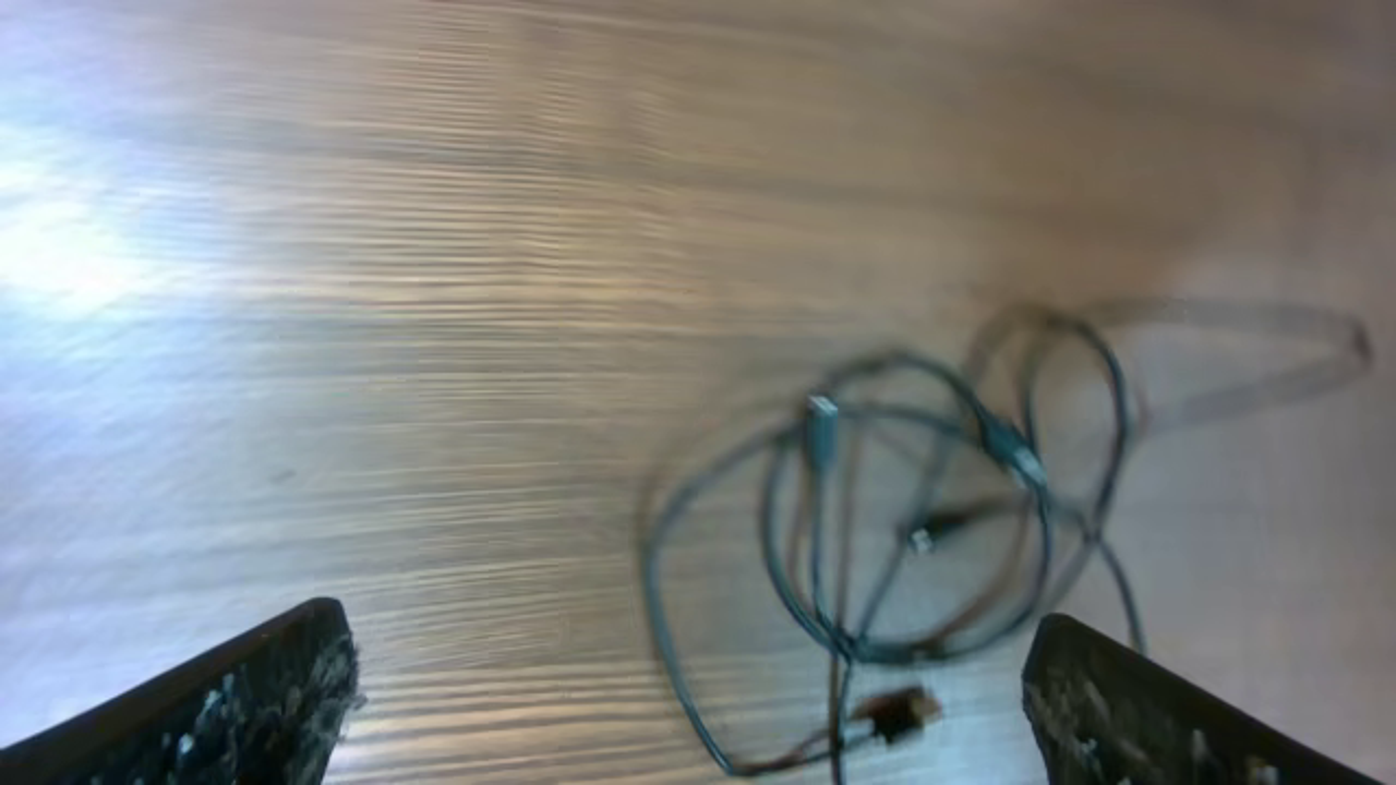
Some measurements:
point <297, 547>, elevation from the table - 0.0 centimeters.
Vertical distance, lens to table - 24.9 centimeters.
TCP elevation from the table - 16.0 centimeters.
